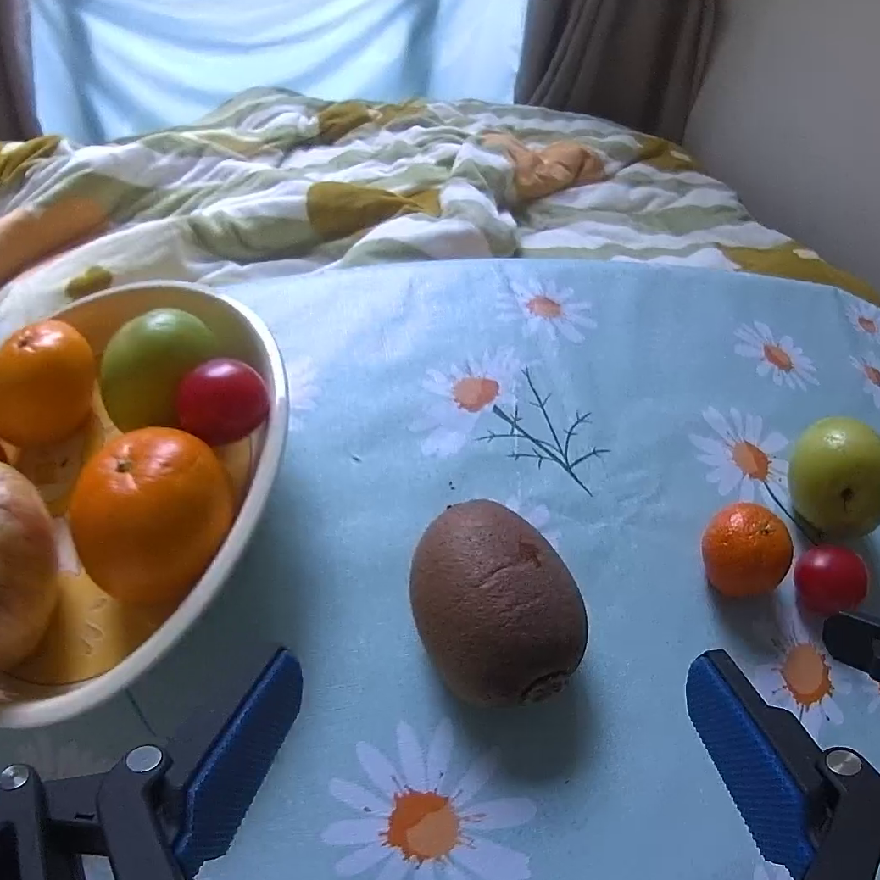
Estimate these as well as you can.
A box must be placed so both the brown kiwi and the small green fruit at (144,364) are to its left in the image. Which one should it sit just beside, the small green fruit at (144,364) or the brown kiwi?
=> the brown kiwi
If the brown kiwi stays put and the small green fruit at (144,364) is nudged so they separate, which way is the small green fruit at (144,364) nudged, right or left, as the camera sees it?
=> left
